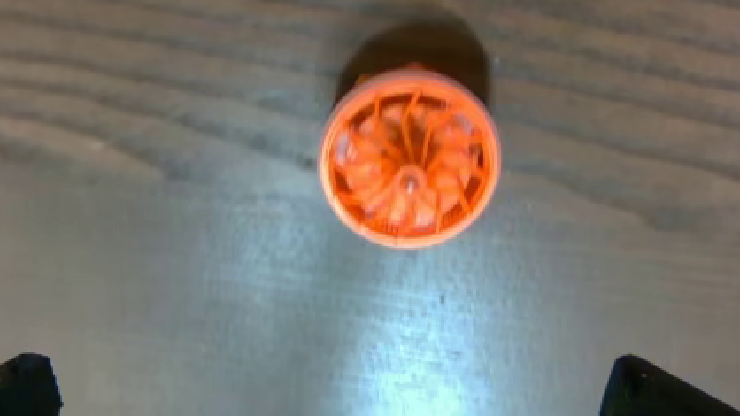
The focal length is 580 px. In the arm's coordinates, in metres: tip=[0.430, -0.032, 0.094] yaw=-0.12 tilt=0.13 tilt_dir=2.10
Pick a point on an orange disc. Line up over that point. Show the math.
Orange disc: at (411, 144)
Where the gripper would land: (339, 206)
Offset right in the picture ~ 0.020 m
Offset up in the picture ~ 0.021 m
Picture right, in the arm's axes = (cos(yaw), sin(yaw)) = (cos(-0.12), sin(-0.12)) = (0.993, -0.120)
Picture up, in the arm's axes = (-sin(yaw), cos(yaw)) = (0.120, 0.993)
Move = offset right * picture right + offset up * picture up = 0.020 * (0.993, -0.120) + 0.021 * (0.120, 0.993) = (0.022, 0.018) m
New position = tip + move = (0.430, -0.032) + (0.022, 0.018) = (0.452, -0.014) m
Length of the move = sqrt(0.022**2 + 0.018**2) = 0.028 m
Lined up before the move (within 0.02 m)? 0.028 >= 0.02, so no
